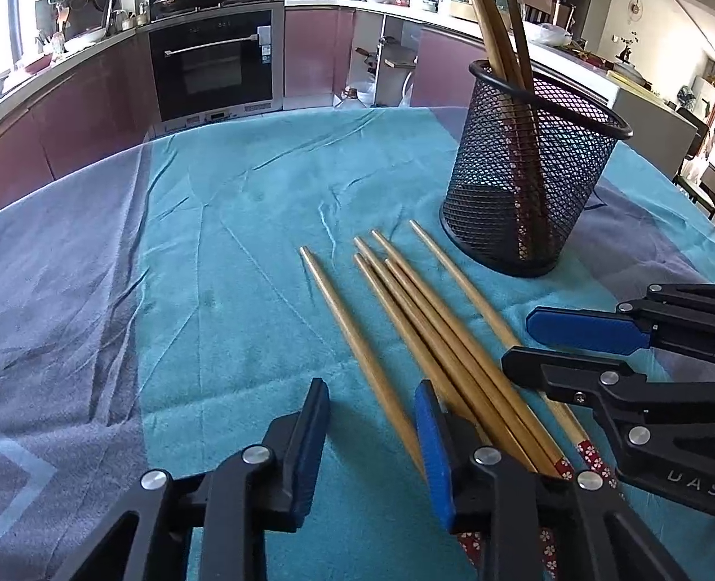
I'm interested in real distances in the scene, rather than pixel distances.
Query: Say how far point (314,404) is from point (137,94).
Result: approximately 92.9 inches
Query: Estimate the distance between the camera and the oven at (215,70).
Result: approximately 67.6 inches
Query: How far is point (284,474) located from the oven at (215,70)?
Result: approximately 92.3 inches
